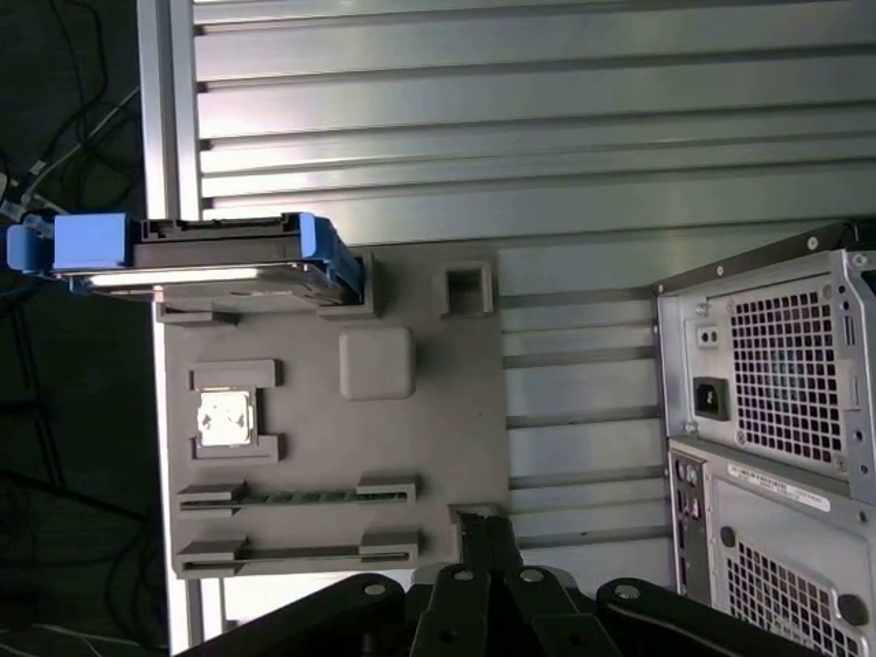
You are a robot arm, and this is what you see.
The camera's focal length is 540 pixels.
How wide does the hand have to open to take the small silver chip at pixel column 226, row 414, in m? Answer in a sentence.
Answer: The small silver chip at pixel column 226, row 414 is approximately 0.034 m in width.
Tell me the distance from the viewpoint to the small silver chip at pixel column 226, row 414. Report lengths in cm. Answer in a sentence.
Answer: The distance between the lens and the small silver chip at pixel column 226, row 414 is 33.2 cm.
